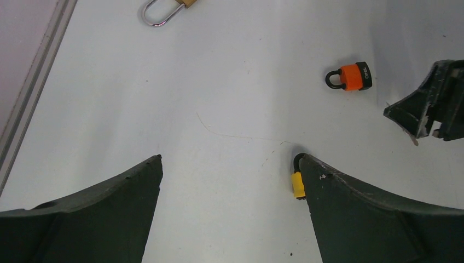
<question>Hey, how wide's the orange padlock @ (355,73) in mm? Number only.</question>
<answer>42</answer>
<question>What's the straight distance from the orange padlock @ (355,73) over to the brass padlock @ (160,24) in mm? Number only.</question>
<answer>330</answer>
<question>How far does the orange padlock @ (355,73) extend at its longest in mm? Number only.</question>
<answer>71</answer>
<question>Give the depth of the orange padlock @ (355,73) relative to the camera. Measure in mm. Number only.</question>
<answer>383</answer>
